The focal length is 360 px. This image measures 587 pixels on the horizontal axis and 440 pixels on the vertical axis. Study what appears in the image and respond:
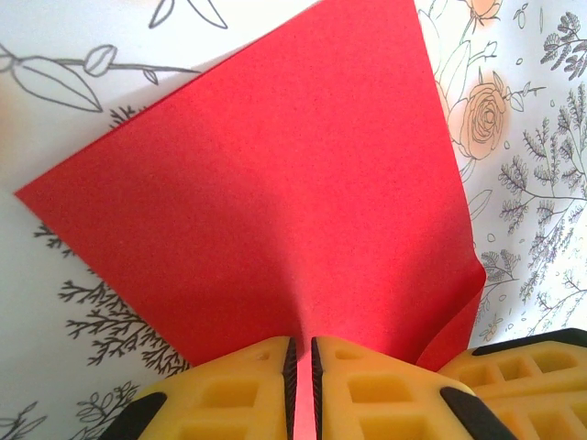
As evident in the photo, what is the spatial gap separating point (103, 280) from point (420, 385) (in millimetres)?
61

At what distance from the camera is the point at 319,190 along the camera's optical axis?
8.8 centimetres

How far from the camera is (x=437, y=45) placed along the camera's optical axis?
0.338 feet

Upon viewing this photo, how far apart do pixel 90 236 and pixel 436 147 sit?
9.7cm

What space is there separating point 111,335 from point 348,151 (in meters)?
0.07

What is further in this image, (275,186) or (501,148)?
(501,148)

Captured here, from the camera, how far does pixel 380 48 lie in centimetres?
9.0

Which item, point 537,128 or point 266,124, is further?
point 537,128

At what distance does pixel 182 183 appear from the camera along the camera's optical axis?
0.226ft

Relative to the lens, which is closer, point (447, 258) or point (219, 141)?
point (219, 141)

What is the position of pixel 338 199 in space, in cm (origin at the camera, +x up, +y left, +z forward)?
(0.5, -1.1, 9.3)

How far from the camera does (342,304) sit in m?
0.10

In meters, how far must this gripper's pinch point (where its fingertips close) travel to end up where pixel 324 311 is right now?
0.01

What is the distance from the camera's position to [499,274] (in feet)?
0.51

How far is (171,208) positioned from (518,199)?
14.5cm

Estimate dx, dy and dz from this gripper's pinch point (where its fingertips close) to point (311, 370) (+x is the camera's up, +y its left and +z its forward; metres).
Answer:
(-0.007, -0.002, 0.005)

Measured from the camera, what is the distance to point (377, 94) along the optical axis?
0.09m

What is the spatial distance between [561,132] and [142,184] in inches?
7.16

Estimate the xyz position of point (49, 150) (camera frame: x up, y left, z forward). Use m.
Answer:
(0.011, 0.039, 0.057)

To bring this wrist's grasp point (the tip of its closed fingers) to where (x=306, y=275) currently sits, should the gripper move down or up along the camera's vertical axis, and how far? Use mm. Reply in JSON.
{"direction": "up", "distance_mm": 20}

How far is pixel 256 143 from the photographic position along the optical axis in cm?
7.6

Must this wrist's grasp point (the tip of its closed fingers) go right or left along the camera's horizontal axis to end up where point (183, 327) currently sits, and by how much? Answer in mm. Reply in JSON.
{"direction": "left", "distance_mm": 26}

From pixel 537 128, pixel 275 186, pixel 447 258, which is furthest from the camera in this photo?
pixel 537 128

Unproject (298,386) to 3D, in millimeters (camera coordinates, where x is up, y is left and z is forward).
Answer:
(-45, -1, 98)

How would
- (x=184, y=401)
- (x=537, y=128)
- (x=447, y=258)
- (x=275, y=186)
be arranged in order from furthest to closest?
(x=537, y=128)
(x=447, y=258)
(x=275, y=186)
(x=184, y=401)

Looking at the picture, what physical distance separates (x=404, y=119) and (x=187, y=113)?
6.2cm

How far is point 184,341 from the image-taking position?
0.08m
